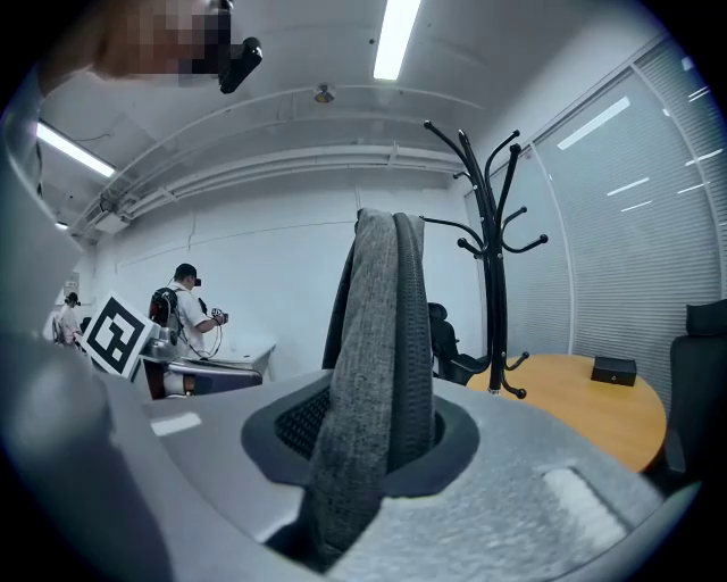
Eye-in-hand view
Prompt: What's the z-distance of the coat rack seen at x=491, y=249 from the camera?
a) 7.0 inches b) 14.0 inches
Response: b) 14.0 inches

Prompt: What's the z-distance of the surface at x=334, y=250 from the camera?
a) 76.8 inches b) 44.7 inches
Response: a) 76.8 inches

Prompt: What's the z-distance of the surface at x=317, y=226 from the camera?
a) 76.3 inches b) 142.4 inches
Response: a) 76.3 inches

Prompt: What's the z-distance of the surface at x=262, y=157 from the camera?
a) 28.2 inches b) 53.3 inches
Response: b) 53.3 inches

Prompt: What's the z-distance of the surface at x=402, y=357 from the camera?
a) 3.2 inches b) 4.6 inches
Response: a) 3.2 inches

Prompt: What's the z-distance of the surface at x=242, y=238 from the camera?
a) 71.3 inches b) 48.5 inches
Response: a) 71.3 inches

